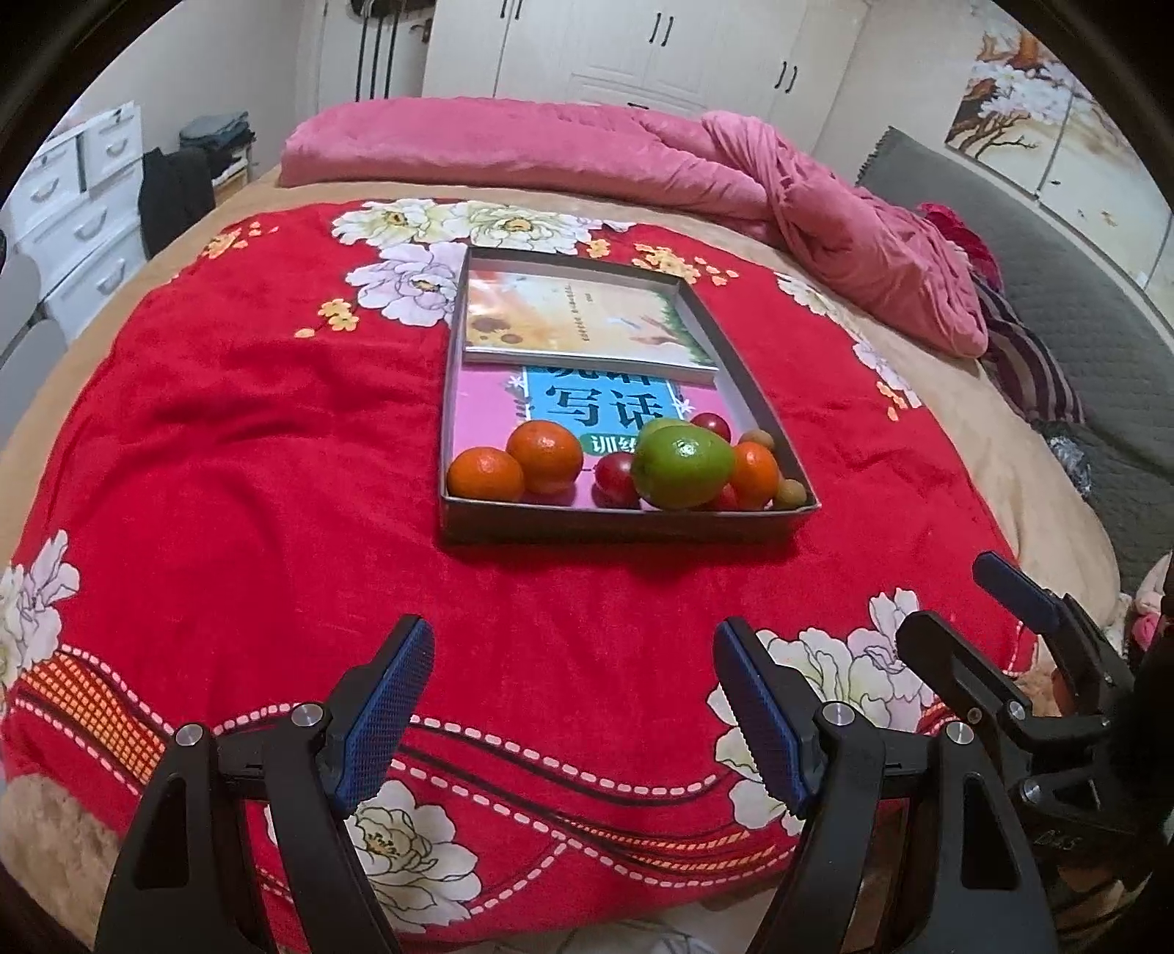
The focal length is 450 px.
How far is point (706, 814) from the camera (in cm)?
17.3
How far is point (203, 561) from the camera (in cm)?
17.5
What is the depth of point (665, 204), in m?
0.684
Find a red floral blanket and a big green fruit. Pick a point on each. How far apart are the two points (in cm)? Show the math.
Red floral blanket: at (230, 531), depth: about 18.8 cm
Big green fruit: at (682, 468), depth: about 21.6 cm
Difference across the image: about 23.8 cm
Depth difference = 21.6 - 18.8 = 2.8 cm
Straight-line distance = sqrt(difference across the image^2 + depth difference^2) = sqrt(23.8^2 + 2.8^2) = 24.0 cm
